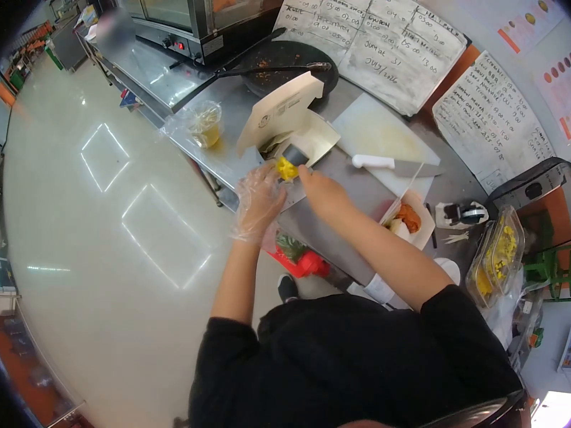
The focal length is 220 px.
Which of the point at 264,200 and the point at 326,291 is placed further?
the point at 326,291

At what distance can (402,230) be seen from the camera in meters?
0.484

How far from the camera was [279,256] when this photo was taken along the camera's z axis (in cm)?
109.7

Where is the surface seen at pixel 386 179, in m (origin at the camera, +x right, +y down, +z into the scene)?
(0.269, -0.093, 0.539)

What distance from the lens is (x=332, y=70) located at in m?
0.557

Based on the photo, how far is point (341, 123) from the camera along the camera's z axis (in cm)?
58.6

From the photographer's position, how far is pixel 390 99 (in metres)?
0.610

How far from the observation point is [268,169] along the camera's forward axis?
444 mm

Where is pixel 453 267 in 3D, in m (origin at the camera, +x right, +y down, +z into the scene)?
(0.490, 0.158, 0.490)

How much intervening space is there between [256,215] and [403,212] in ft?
1.164

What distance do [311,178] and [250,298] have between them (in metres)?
0.259

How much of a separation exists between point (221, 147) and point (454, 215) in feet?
2.240

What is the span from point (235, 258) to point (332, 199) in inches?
7.92

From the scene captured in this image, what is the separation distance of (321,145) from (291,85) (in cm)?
19.6

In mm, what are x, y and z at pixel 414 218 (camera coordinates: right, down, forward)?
(323, 11, 481)

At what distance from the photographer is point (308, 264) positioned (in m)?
1.087

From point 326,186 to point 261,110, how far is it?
0.196 meters

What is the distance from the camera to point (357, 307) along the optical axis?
144.7 centimetres

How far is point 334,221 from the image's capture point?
36.1 centimetres
